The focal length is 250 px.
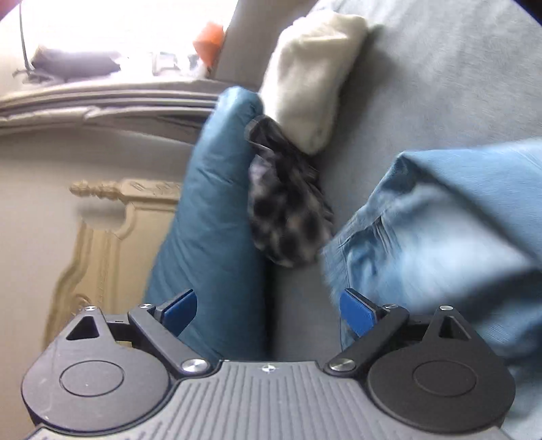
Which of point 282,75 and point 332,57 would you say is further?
point 282,75

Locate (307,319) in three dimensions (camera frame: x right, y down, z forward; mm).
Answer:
(57, 135, 372)

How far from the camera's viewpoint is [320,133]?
361 millimetres

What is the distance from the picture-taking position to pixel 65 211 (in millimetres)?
927

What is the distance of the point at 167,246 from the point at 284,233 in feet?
1.06

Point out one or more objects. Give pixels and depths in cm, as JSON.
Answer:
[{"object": "blue pillow", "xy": [210, 203], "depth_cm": 50.3}]

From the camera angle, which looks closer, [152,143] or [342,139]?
[342,139]

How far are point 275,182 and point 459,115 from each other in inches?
10.64

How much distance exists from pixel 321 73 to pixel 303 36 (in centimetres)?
7.6

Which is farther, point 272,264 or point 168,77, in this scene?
point 168,77

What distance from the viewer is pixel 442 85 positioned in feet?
0.59

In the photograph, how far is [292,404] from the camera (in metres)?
0.04

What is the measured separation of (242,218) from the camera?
48.6 cm

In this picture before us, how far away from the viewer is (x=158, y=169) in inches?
47.37

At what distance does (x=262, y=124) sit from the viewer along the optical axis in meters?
0.40

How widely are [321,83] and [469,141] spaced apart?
0.22m

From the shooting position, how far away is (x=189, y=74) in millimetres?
1147

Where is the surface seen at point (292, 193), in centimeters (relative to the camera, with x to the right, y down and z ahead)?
(3.7, -6.2, 41.0)
